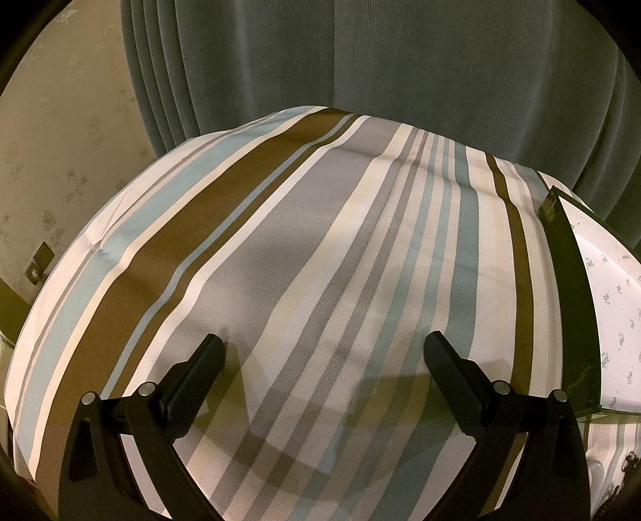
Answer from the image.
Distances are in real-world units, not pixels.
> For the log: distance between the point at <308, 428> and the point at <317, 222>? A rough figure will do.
Approximately 12 centimeters.
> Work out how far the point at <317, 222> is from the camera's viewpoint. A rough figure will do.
16 centimeters, roughly.
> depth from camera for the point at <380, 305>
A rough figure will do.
Close to 12 centimeters.
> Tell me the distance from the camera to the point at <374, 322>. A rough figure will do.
Somewhere near 12 centimeters.
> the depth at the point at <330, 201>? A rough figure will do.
That's 17 centimeters.
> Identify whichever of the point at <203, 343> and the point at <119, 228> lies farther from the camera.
It would be the point at <119, 228>.
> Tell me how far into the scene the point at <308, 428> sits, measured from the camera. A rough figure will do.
The camera is 9 centimeters from the point at <308, 428>.
